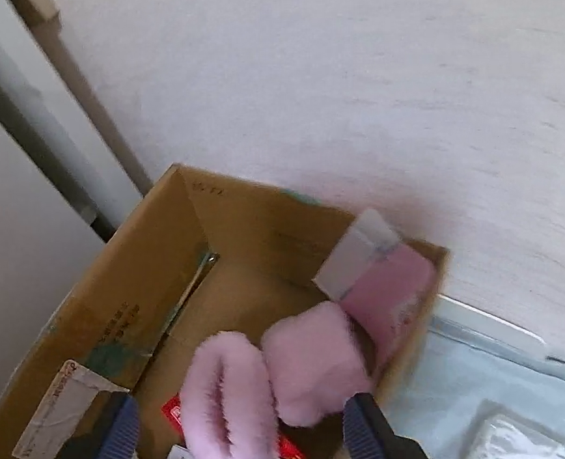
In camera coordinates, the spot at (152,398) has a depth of 23.1 cm.
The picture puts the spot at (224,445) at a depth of 15.1 cm.
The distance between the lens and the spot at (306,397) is 16.3 cm.
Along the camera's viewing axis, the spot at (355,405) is 9.6 cm out.
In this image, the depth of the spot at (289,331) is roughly 18.1 cm.
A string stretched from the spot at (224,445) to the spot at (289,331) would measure 6.0 cm.
